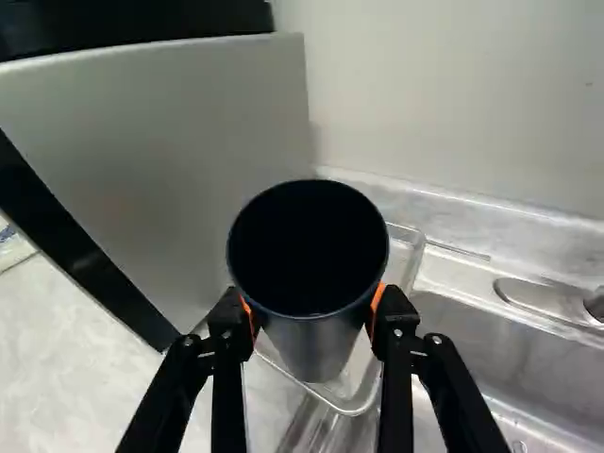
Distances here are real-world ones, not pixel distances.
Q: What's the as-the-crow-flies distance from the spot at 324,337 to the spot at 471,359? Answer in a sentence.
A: The distance of the spot at 324,337 from the spot at 471,359 is about 40.6 cm.
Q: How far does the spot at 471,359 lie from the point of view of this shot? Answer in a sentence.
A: From the lens, the spot at 471,359 is about 37.1 cm away.
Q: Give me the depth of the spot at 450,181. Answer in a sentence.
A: The spot at 450,181 lies at roughly 39.4 cm from the camera.
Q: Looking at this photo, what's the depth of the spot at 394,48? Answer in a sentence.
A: Seen from the camera, the spot at 394,48 lies at a depth of 33.0 cm.
